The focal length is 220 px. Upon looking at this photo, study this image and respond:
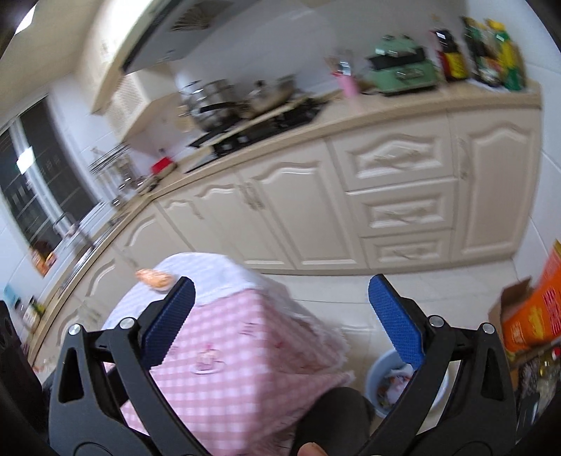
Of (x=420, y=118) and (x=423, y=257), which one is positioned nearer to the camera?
(x=420, y=118)

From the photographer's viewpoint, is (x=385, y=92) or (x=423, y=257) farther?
(x=423, y=257)

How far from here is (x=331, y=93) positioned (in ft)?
3.215

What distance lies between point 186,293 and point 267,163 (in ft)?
2.371

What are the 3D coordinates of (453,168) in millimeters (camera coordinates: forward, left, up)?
(511, -542, 151)

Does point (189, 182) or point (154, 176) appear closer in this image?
point (189, 182)

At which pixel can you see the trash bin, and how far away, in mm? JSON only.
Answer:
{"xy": [377, 378], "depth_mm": 495}

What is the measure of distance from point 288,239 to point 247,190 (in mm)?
310

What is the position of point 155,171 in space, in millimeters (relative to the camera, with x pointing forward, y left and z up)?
(1659, 1128, 406)

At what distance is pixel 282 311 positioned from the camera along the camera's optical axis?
335mm

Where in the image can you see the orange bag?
(533,315)

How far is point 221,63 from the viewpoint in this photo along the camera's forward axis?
1.071 metres

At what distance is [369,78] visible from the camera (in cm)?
86.8

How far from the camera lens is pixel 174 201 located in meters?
1.186

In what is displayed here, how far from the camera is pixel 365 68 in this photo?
840 mm

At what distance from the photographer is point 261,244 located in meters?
1.139

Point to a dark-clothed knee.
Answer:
(336, 417)

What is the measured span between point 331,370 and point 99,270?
1.273m

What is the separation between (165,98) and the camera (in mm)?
1198

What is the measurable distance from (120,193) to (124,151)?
40.0cm
